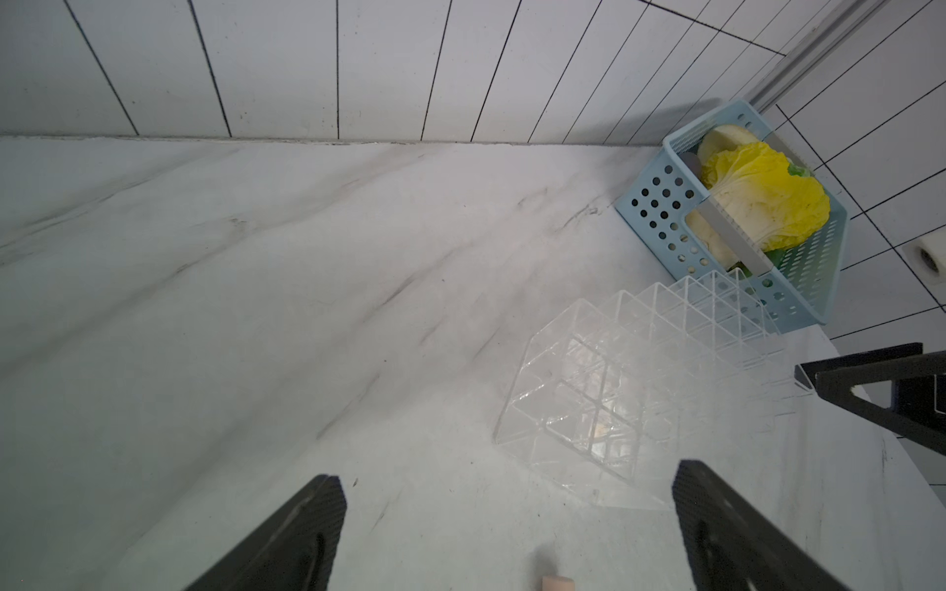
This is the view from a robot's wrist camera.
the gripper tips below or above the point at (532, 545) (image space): Above.
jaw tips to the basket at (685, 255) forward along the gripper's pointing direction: 25.3 centimeters.
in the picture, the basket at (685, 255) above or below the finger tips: Above.
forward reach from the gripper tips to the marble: 10.6 centimeters.
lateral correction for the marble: 12.5 centimeters to the left.
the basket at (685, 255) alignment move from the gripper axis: 19.5 centimeters to the right / 2.7 centimeters down.
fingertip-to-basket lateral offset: 19.5 centimeters to the right.
